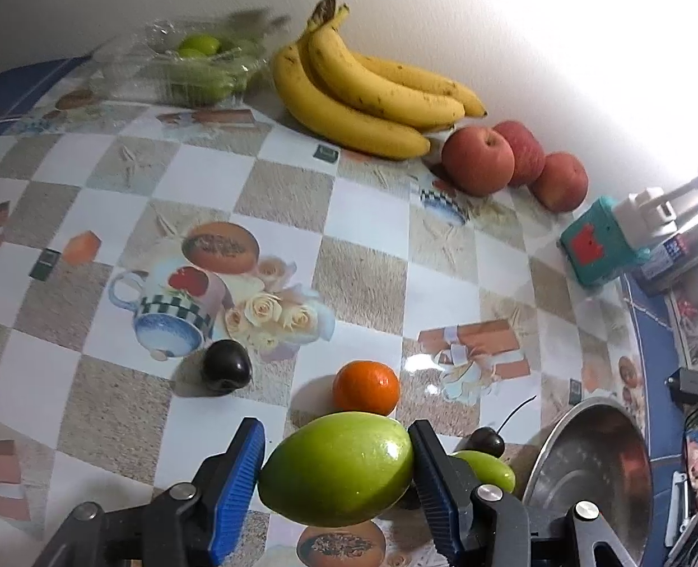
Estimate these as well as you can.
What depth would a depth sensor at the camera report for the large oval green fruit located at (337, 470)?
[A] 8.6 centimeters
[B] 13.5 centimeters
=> [A]
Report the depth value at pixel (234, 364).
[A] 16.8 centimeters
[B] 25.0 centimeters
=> [A]
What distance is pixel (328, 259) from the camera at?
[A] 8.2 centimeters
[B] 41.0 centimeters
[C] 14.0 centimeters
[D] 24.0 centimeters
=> [D]
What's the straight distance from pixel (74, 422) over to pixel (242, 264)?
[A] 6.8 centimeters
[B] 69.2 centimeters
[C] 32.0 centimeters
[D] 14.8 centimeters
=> [D]
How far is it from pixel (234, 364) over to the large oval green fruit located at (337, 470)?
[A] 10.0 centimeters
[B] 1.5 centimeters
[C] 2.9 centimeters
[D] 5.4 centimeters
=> [A]
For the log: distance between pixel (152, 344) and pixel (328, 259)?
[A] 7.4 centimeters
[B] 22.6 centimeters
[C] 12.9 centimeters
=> [C]
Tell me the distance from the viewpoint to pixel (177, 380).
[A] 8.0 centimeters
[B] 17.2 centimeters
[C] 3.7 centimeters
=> [B]
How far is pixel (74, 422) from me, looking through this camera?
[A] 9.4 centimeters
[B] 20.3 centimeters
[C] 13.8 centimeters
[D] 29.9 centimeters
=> [C]
